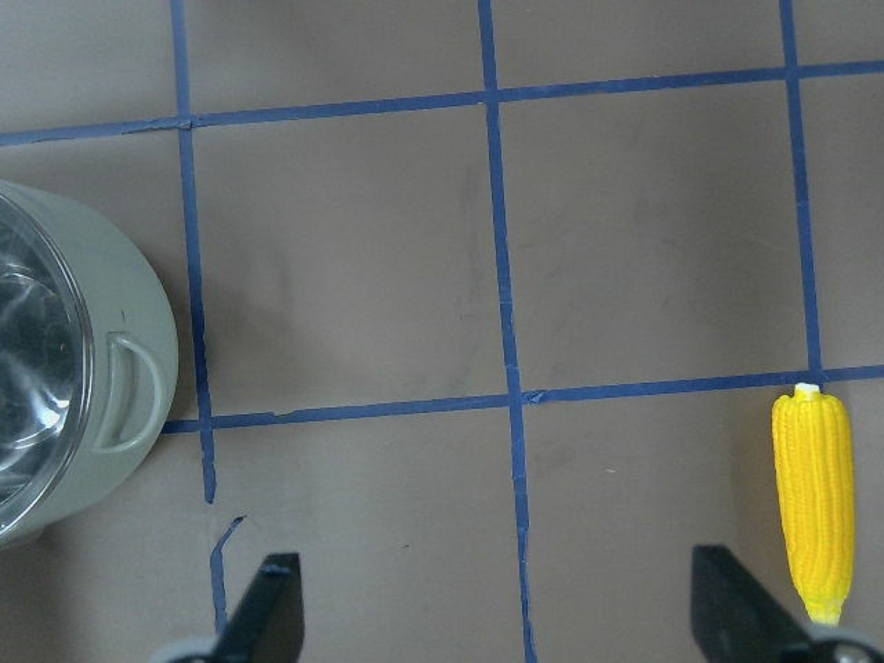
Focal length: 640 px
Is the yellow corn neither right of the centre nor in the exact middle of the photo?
No.
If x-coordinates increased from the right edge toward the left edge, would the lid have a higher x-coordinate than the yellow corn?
Yes.
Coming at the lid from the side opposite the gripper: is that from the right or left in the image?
Left.
